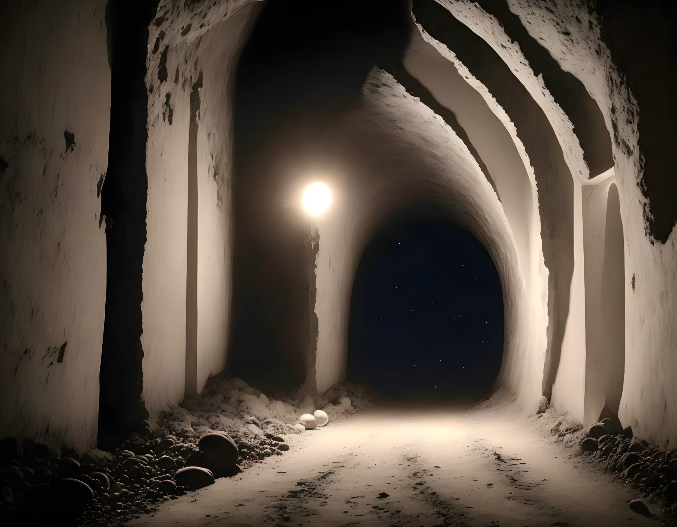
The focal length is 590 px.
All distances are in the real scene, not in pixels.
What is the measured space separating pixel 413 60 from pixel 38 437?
5248mm

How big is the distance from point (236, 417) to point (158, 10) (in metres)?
3.51

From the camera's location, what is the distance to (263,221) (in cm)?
726

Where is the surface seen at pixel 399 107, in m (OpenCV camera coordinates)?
(0.73, -1.84, 7.03)

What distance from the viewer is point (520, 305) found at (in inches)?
310

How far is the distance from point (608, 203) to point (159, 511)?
4264 mm

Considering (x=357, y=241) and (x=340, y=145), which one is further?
(x=357, y=241)

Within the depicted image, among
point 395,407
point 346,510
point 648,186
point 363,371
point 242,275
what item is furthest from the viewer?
point 363,371

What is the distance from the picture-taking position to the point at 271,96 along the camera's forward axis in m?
7.10

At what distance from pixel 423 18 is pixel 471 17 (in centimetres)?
90

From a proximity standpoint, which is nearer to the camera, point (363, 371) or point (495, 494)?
point (495, 494)

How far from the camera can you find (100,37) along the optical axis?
4.07m

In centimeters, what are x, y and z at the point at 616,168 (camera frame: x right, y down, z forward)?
(200, -68, 427)

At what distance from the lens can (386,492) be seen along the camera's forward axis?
349 centimetres

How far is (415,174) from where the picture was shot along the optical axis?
29.3ft

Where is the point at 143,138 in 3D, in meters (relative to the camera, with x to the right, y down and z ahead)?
(-1.47, -0.94, 4.46)

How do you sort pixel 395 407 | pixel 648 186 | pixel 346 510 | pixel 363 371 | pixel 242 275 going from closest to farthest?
pixel 346 510
pixel 648 186
pixel 242 275
pixel 395 407
pixel 363 371

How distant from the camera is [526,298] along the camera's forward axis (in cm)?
720

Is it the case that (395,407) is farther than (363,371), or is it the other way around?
(363,371)

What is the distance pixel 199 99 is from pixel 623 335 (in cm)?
446

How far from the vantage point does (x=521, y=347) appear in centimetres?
768

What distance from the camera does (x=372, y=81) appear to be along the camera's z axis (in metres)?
6.77

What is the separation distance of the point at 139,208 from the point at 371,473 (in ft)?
8.32
